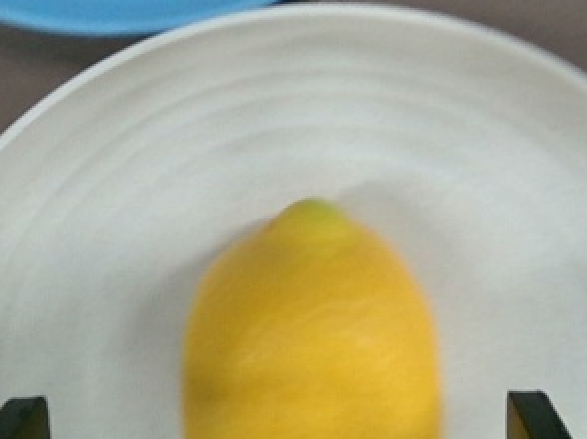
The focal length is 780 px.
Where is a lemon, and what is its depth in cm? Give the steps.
Position in the image: (310, 394)
Edge pixels: (182, 401), (440, 401)
Span in pixels = 440 - 182 = 258 px
True span ≈ 6.1 cm
Distance = focal length * true span / span in pixels = 780 * 6.1 / 258 = 18.4 cm
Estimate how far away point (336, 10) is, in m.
0.17
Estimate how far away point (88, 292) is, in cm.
20.0
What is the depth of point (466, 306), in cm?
20.4
